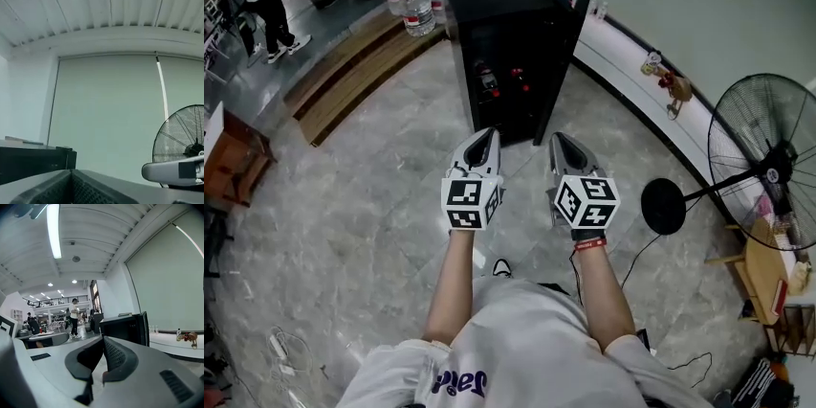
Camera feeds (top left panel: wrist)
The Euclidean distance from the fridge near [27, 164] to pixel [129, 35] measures 2.3 metres.
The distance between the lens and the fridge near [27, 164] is 0.4 metres.
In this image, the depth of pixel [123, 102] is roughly 1.8 metres.
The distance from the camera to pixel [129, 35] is 2.0 metres.
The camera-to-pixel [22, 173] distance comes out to 0.4 metres.
